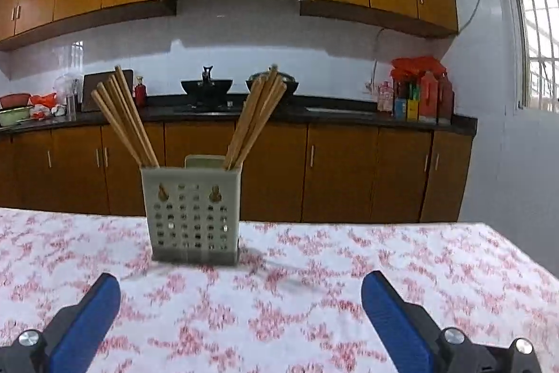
Q1. Can you confirm whether the pale slotted utensil holder @ (191, 203) is wider than 5 centimeters?
(A) No
(B) Yes
A1. (B)

Q2. Give the horizontal direction the pale slotted utensil holder @ (191, 203) has to move in to be centred in the image.
(A) left
(B) right
A2. (B)

